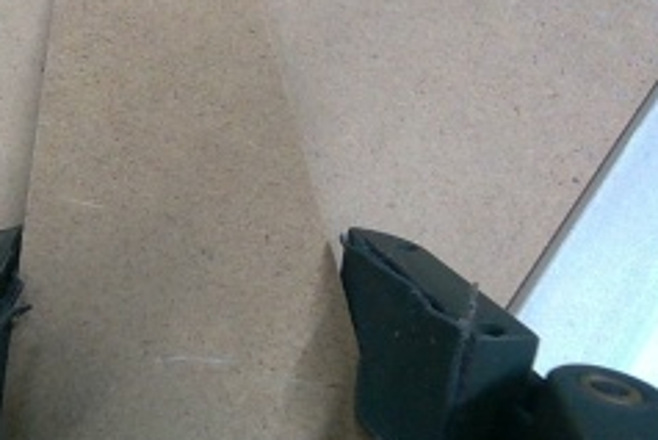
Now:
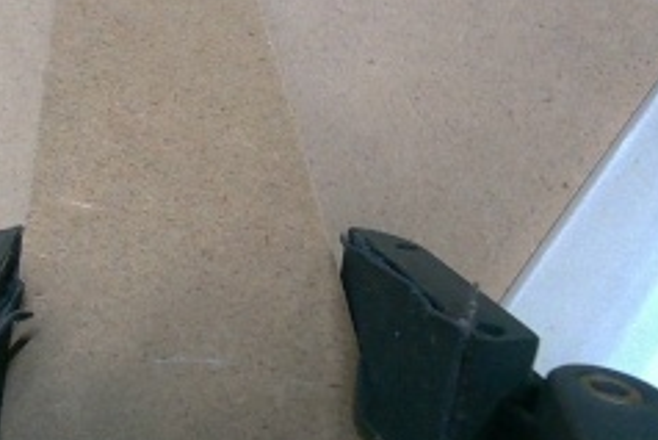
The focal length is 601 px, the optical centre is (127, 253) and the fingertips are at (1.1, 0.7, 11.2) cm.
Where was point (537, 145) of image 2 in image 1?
[545, 139]
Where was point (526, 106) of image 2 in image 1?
[532, 101]
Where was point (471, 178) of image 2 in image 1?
[480, 172]
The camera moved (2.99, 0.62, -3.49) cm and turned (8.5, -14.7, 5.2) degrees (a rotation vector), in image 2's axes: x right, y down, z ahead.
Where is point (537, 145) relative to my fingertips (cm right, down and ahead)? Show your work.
Match in image 1: (545, 139)
Lens distortion: small
With the camera's turn undone = (545, 139) rotated by (-8.5, 14.7, -5.2) degrees = (802, 159)
Disparity in x = 802 − 537 = 265 px
Pixels from centre = 802 − 127 = 675 px
Depth = (focal length × move right − pixels from centre × move ahead) / disparity = (601 × 2.99 − 675 × (-3.49)) / 265 = (1796.99 − (-2355.75)) / 265 = 4152.74 / 265 = 15.7 cm
Right of the camera ≈ 10.9 cm
Down from the camera ≈ -2.9 cm
From the fingertips = (right, down, depth) − fingertips = (10.9, -2.9, 15.7) − (1.1, 0.7, 11.2) = (9.8, -3.6, 4.5) cm
Between the fingers? no
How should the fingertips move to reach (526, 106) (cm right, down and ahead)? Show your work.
Match in image 1: (532, 101)
Lens distortion: small
With the camera's turn undone = (532, 101) rotated by (-8.5, 14.7, -5.2) degrees = (771, 117)
Disparity in x = 771 − 526 = 245 px
Pixels from centre = 771 − 127 = 644 px
Depth = (focal length × move right − pixels from centre × move ahead) / disparity = (601 × 2.99 − 644 × (-3.49)) / 245 = (1796.99 − (-2247.56)) / 245 = 4044.55 / 245 = 16.5 cm
Right of the camera ≈ 11.1 cm
Down from the camera ≈ -4.1 cm
From the fingertips = (right, down, depth) − fingertips = (11.1, -4.1, 16.5) − (1.1, 0.7, 11.2) = (10.0, -4.8, 5.3) cm
Between the fingers? no
